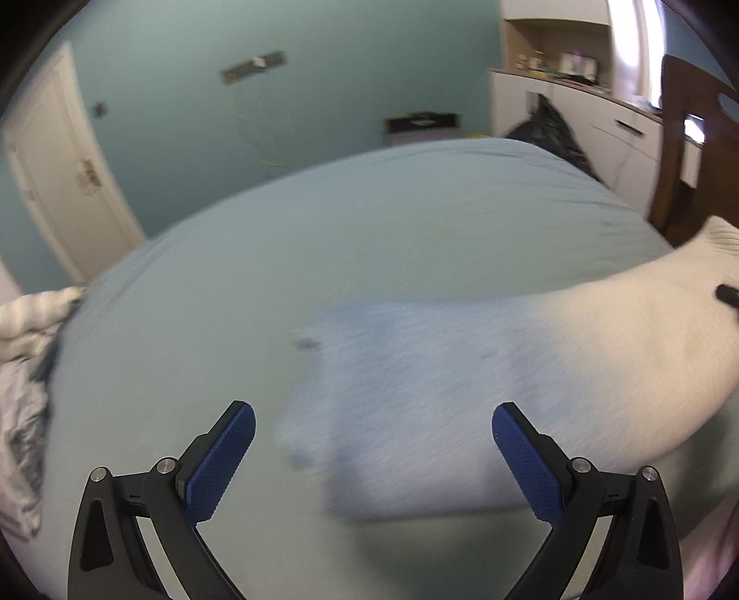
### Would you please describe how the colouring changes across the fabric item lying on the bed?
It fades from light blue on the left to cream on the right.

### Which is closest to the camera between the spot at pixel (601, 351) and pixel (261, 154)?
The spot at pixel (601, 351).

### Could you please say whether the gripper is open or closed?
It is open

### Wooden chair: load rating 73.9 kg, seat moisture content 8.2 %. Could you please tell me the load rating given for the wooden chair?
The wooden chair's load rating is given as 73.9 kg.

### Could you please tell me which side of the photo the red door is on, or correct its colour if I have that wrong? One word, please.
White

